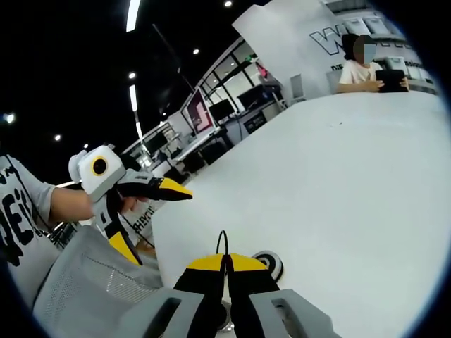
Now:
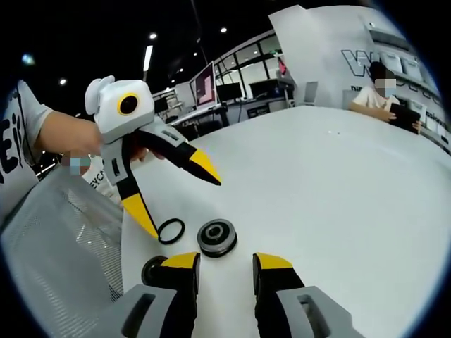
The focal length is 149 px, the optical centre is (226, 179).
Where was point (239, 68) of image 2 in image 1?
[222, 84]
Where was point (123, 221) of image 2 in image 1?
[161, 269]
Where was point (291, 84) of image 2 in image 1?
[276, 85]
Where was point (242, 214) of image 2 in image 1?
[279, 237]
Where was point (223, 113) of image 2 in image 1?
[223, 134]
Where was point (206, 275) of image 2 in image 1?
hidden
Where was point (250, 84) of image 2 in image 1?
[238, 97]
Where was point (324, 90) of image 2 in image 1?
[309, 80]
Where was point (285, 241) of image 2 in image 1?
[326, 250]
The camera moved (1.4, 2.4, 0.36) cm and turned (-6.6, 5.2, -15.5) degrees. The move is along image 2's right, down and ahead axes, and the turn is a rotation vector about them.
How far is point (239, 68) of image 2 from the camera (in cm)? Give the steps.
Match in image 1: (222, 84)
Lens distortion: too large to triangulate
Depth ≈ 292.7 cm
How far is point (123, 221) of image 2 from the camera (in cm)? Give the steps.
Match in image 1: (161, 269)
Lens distortion: too large to triangulate
Depth ≈ 23.2 cm
